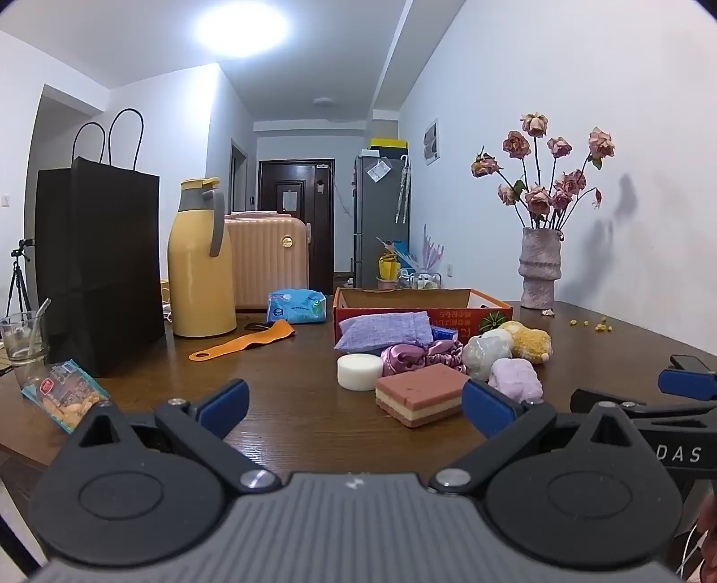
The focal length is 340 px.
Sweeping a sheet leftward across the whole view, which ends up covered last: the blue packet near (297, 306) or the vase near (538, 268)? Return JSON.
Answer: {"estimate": "the blue packet"}
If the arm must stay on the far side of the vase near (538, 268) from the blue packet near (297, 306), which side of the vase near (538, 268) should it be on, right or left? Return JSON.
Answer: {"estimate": "right"}
